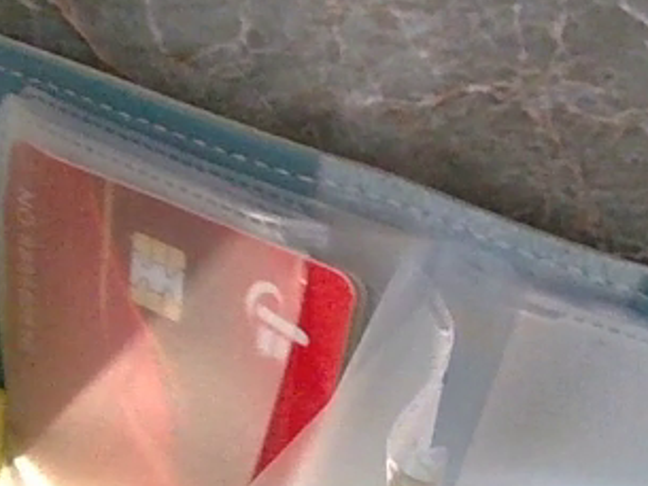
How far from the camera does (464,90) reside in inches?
4.21

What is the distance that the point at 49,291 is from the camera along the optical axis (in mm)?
132

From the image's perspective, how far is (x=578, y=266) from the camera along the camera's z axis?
0.108 metres

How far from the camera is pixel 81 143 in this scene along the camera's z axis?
122 millimetres

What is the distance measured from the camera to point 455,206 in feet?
0.362

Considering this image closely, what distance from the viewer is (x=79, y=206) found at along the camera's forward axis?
125 millimetres

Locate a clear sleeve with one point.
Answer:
[415, 387]

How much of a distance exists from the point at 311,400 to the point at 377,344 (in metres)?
0.014

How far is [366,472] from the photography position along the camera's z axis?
12.2cm

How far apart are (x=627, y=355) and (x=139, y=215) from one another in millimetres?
71

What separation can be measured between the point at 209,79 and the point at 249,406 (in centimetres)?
4.8

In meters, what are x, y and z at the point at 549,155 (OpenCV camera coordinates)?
(0.029, -0.011, 0.106)

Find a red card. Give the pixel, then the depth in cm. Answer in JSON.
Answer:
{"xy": [173, 366], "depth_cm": 12.7}

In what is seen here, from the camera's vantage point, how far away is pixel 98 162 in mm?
122

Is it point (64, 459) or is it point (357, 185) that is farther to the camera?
point (64, 459)

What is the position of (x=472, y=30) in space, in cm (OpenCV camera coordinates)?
(1.9, -2.7, 10.4)
